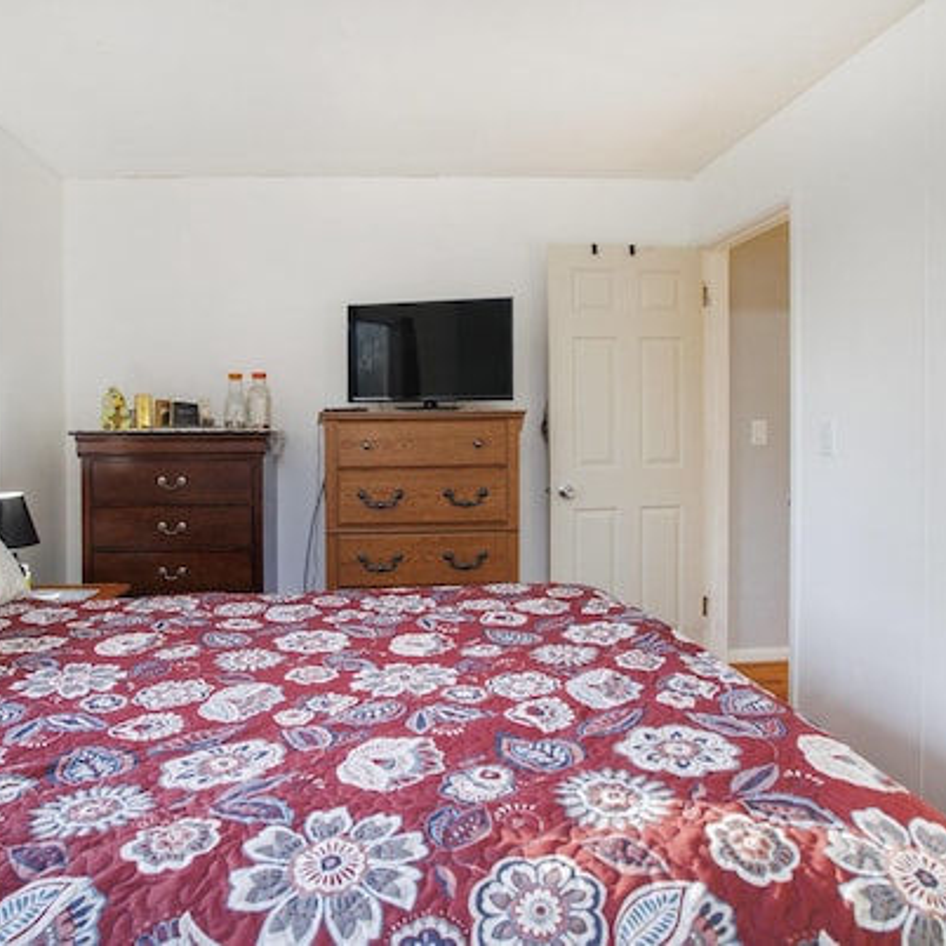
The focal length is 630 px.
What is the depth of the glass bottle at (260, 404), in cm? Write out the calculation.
Opposite edges: (258, 370), (259, 429)
Physical span: about 27.1 cm
Span in the image = sqrt((259 - 258)^2 + (429 - 370)^2) = 59 px
Depth = focal length * physical span / span in the image = 630 * 27.1 / 59 = 289.4 cm
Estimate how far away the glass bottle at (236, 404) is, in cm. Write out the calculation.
Opposite edges: (234, 372), (234, 429)
Physical span: about 26.5 cm
Span in the image = 429 - 372 = 57 px
Depth = focal length * physical span / span in the image = 630 * 26.5 / 57 = 292.9 cm
